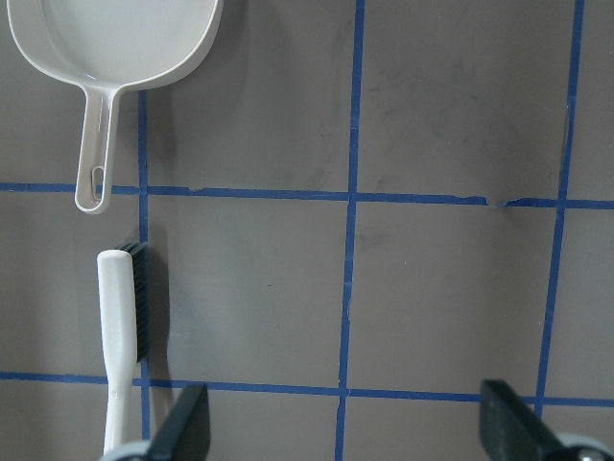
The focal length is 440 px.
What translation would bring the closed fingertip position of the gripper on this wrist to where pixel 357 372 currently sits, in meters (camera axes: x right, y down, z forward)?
(0.043, 0.115, 0.378)

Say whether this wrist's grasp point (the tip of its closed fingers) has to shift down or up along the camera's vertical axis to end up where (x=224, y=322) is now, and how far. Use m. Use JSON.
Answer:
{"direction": "down", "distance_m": 0.054}

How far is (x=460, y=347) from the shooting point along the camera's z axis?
52.9 cm

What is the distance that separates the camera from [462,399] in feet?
1.764

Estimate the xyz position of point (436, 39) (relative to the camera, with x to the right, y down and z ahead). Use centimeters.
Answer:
(13.5, -20.5, 48.4)

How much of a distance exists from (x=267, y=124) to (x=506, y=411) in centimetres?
42.7

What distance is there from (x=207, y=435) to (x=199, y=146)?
16.19 inches

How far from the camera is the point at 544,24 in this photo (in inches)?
18.81

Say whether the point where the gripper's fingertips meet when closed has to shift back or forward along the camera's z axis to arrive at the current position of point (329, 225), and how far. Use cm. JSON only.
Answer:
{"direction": "forward", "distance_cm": 35.6}

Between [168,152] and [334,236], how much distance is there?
8.48 inches

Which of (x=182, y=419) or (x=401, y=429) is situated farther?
(x=401, y=429)

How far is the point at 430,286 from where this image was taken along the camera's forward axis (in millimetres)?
521

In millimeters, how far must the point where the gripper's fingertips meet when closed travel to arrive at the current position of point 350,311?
373

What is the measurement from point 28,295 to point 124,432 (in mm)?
208

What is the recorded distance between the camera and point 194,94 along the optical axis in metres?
0.503

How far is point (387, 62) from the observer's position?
48.9 centimetres

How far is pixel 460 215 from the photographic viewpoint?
0.508m

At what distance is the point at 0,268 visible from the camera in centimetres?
53.9

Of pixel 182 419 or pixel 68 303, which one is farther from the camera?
pixel 68 303

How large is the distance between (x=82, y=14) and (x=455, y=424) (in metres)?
0.648

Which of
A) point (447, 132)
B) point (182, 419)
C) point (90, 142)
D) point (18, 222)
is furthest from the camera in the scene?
point (18, 222)

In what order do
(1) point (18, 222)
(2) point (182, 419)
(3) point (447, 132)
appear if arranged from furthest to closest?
1. (1) point (18, 222)
2. (3) point (447, 132)
3. (2) point (182, 419)

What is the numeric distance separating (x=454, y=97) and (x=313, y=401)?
39.5 cm

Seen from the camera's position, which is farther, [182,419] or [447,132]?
[447,132]

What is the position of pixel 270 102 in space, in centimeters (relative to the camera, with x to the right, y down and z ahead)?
(-4.8, -14.1, 50.0)

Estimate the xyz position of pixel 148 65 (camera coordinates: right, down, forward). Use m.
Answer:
(-0.185, -0.182, 0.499)

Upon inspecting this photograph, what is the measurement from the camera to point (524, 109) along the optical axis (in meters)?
0.490
